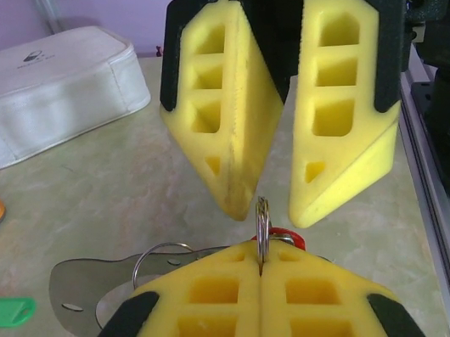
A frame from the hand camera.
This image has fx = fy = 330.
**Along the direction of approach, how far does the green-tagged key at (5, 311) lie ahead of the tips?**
Roughly 0.085 m.

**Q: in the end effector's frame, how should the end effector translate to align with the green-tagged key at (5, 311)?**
Adjust 0.199 m to the left and 0.175 m down.

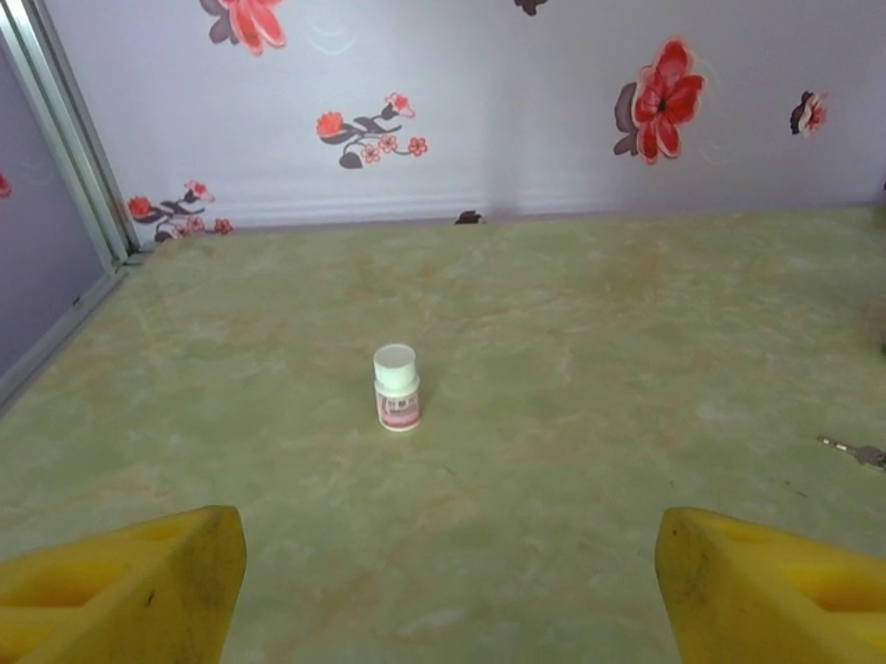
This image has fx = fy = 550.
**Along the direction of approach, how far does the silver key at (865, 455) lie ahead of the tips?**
Roughly 0.173 m.

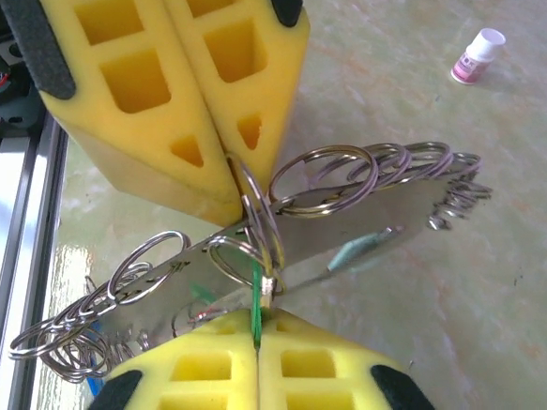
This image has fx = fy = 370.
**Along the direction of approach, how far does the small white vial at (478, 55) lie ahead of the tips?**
Roughly 0.316 m.

